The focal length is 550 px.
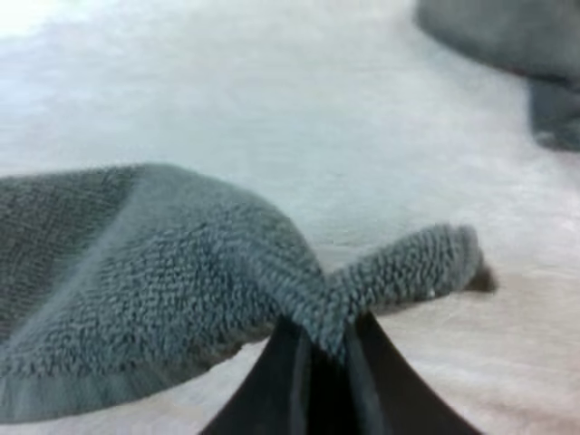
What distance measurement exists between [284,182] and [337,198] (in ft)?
0.170

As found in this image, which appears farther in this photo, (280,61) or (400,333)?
(280,61)

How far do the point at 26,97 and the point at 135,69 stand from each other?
5.55 inches

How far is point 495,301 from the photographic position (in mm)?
384

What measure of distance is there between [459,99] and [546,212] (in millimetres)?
116

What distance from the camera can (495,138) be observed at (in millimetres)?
425

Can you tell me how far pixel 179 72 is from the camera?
0.555 m

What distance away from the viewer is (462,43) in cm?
44.1

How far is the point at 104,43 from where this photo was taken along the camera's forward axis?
0.607 meters

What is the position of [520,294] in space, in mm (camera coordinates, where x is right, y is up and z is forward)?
(153, -47, 380)

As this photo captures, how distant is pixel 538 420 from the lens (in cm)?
35.1

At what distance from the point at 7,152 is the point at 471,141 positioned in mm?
478

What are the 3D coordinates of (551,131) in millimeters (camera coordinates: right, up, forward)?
(186, 69, 407)

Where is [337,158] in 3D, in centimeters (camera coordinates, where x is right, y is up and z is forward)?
(3.4, 5.7, 46.4)

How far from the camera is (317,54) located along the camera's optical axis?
50.7cm

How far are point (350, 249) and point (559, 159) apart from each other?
0.165m

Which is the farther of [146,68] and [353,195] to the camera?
[146,68]

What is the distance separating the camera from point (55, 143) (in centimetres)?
57.9

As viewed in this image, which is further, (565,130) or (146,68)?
(146,68)

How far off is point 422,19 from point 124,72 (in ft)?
1.005

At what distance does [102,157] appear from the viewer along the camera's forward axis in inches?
21.68
